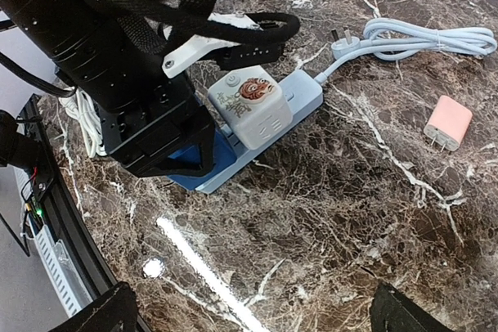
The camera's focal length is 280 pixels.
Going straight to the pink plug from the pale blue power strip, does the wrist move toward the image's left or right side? Right
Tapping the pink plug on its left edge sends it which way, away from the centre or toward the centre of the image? Away from the centre
